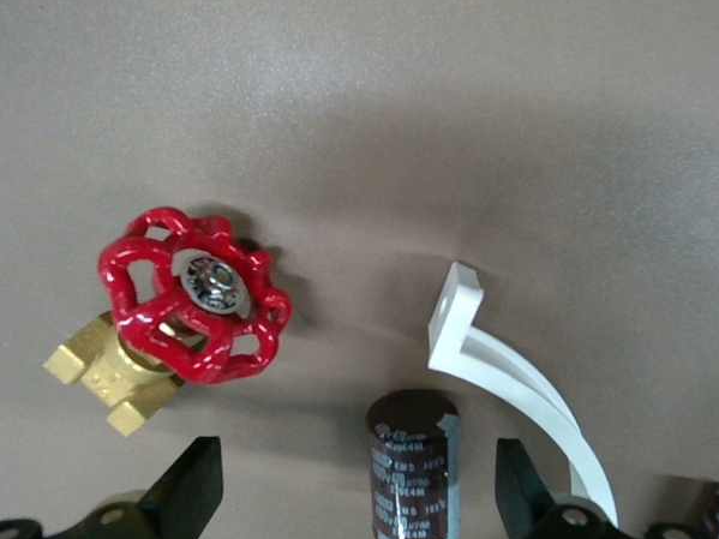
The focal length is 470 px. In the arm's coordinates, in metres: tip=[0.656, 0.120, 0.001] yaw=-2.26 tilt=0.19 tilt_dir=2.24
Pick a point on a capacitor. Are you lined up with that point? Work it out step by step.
Capacitor: at (412, 425)
Going straight down, the gripper lands at: (360, 451)
Error right in the picture ≈ 0.019 m
Error up in the picture ≈ 0.024 m
Picture right, in the arm's axes = (cos(yaw), sin(yaw)) = (cos(-2.26), sin(-2.26)) = (-0.636, -0.772)
Picture up, in the arm's axes = (-sin(yaw), cos(yaw)) = (0.772, -0.636)
Move = error right * picture right + error up * picture up = 0.019 * (-0.636, -0.772) + 0.024 * (0.772, -0.636) = (0.006, -0.030) m
Target = tip + move = (0.656, 0.120) + (0.006, -0.030) = (0.662, 0.090) m
Length of the move = sqrt(0.006^2 + (-0.030)^2) = 0.031 m
Lined up (within 0.02 m)? 0.031 >= 0.02, so no
